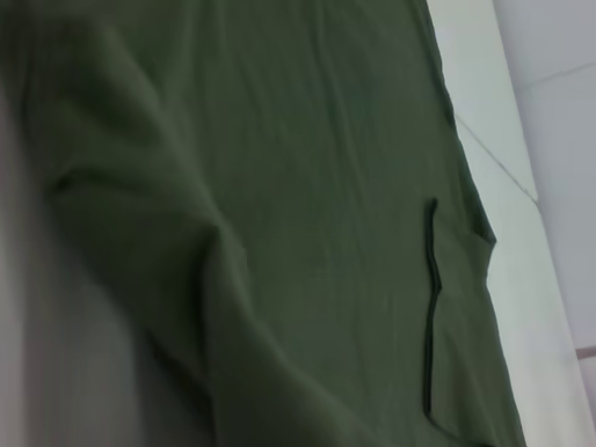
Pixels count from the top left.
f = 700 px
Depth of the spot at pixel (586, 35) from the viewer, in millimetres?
Depth: 1015 mm.

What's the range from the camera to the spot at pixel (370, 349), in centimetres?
Estimated at 37.9 cm.

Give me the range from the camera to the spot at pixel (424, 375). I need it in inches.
I'd estimate 17.1 in.

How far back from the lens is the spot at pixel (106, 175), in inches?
The depth is 8.3 in.

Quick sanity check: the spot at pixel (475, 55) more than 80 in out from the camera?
no

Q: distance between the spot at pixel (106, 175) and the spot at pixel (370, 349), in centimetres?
Close to 21.0 cm.

